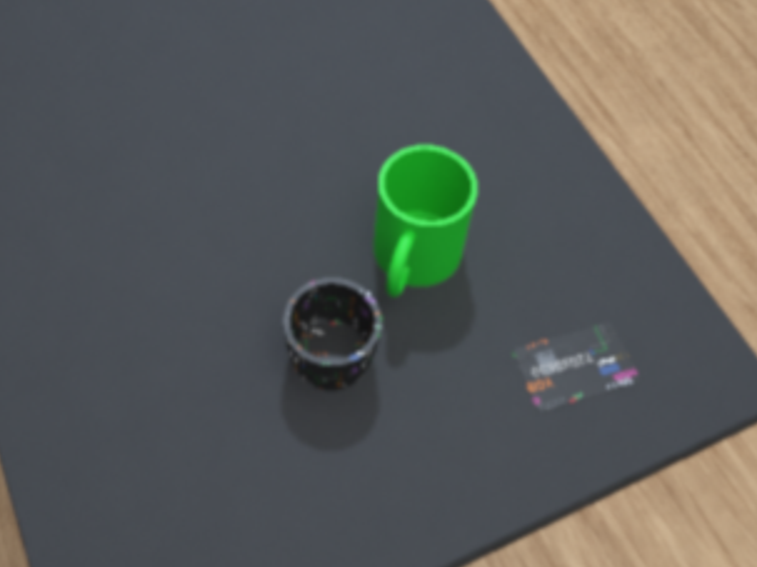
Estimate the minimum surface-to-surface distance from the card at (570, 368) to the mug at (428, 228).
8.0 cm
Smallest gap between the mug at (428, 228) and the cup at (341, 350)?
1.8 cm
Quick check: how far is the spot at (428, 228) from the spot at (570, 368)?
16.1 cm
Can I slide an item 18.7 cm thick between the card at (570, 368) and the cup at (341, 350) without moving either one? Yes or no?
No
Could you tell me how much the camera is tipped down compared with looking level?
60 degrees
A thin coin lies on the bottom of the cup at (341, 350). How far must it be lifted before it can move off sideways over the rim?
5.3 cm
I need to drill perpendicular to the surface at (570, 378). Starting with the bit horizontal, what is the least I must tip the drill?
90 degrees
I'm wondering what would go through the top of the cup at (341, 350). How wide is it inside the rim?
6.3 cm
